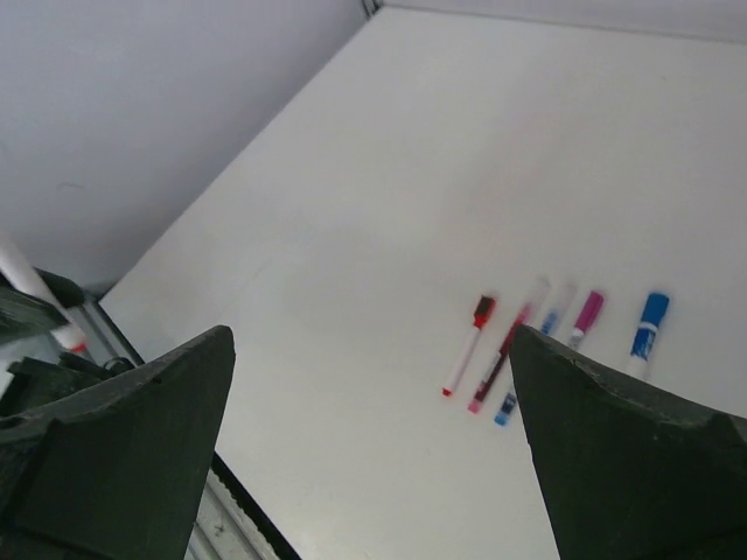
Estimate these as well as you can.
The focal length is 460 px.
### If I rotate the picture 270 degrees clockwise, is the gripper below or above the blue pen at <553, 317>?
below

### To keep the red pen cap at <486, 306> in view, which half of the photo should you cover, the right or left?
left

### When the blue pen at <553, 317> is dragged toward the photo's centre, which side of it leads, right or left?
left

